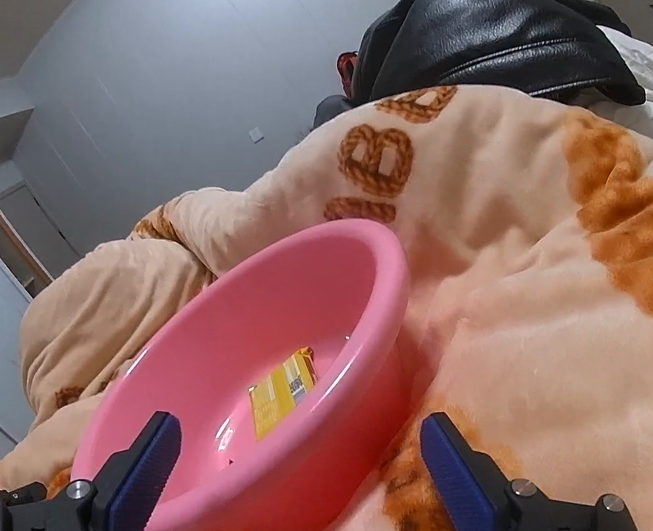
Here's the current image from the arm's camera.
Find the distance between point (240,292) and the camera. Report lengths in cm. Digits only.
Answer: 31.3
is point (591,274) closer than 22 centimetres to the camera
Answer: Yes
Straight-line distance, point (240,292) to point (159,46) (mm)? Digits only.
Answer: 1957
